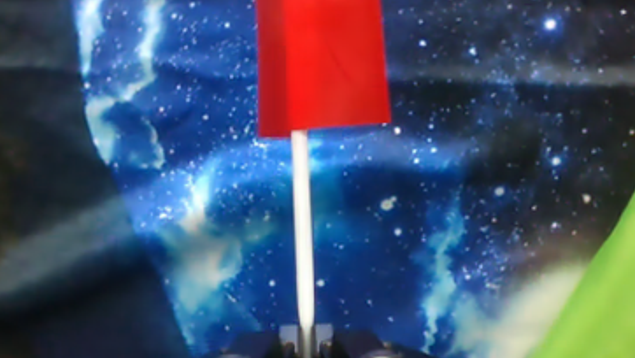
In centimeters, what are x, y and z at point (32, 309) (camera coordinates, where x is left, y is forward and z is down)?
(17.0, 48.1, 7.7)

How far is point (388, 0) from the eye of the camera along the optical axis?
46.3 centimetres

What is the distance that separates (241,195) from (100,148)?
0.287ft

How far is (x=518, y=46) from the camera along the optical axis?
18.47 inches

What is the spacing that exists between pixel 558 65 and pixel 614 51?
0.113ft

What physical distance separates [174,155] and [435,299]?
181mm

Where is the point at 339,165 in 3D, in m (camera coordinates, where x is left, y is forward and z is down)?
(-0.013, 0.475, -0.008)

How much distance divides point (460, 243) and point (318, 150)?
0.104 m

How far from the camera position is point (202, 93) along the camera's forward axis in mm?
467

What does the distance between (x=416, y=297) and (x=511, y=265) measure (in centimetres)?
6.1

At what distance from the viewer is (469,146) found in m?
0.476

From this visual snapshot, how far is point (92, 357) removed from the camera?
48.8 centimetres

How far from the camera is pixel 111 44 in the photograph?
461 millimetres

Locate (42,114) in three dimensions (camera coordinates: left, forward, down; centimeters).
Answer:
(16.1, 46.6, -3.8)

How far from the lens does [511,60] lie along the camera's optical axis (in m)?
0.470

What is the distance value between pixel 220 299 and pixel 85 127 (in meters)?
0.131

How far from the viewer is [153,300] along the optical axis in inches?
19.07

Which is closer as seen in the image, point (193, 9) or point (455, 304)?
point (193, 9)

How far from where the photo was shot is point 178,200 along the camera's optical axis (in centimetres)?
47.3
